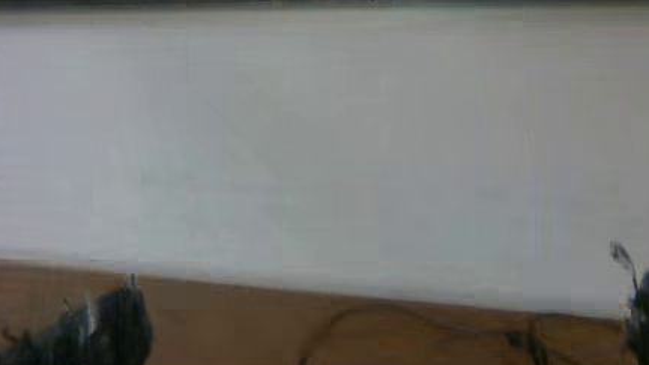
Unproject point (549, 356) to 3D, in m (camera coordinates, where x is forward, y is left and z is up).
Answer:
(0.527, -0.248, -0.192)

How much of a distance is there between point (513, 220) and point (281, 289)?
1.064 feet

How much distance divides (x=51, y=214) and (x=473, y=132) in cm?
62.4

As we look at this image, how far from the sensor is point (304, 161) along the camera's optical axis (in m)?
0.638

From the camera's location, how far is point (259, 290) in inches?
27.23

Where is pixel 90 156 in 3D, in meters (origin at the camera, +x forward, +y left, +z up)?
(0.724, 0.328, 0.038)

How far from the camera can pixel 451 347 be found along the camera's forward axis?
55.3cm

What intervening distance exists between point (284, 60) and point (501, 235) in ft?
1.136

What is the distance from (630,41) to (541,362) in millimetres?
366

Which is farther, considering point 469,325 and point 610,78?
point 469,325

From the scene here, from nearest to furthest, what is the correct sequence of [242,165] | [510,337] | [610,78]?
[610,78] < [510,337] < [242,165]

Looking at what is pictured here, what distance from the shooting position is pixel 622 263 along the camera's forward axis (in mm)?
561

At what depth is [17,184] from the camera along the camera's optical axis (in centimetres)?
77.2

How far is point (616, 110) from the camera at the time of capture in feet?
1.700

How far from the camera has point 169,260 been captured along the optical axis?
0.735 meters

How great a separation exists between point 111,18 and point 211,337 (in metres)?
0.429

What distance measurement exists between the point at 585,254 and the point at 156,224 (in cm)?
57.4

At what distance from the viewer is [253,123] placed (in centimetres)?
64.3

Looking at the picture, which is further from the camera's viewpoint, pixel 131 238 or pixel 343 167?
pixel 131 238

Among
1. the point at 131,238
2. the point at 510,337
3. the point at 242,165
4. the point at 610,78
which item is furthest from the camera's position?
the point at 131,238

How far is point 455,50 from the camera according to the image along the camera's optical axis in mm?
549

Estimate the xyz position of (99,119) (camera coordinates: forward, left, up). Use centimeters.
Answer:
(70.4, 30.9, 8.9)

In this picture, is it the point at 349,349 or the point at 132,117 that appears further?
the point at 132,117
